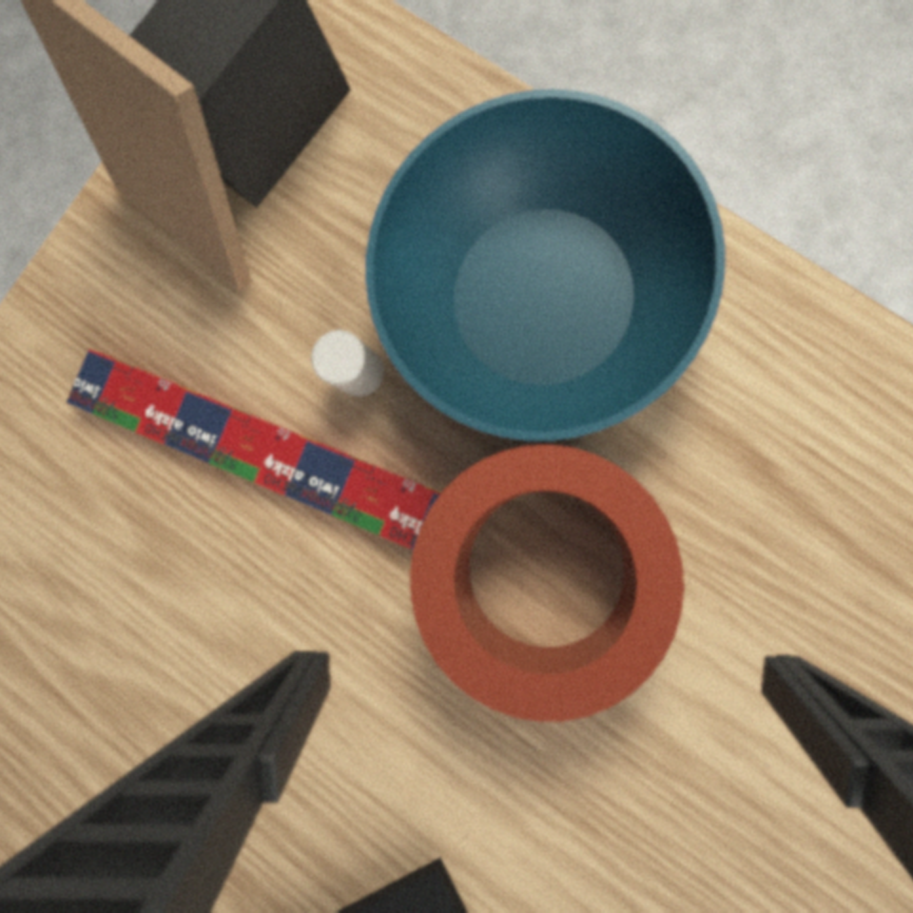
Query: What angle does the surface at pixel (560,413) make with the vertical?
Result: 36°
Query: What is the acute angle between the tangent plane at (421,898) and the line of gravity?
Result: 90°
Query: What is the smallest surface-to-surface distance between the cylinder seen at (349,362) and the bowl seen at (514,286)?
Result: 1.4 cm
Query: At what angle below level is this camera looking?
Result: 80°
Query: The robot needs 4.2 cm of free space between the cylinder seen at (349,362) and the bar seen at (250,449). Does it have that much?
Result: nope
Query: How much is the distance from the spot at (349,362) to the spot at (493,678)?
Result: 15.4 cm
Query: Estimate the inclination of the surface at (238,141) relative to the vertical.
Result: 0°
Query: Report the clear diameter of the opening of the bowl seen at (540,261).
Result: 14.7 cm
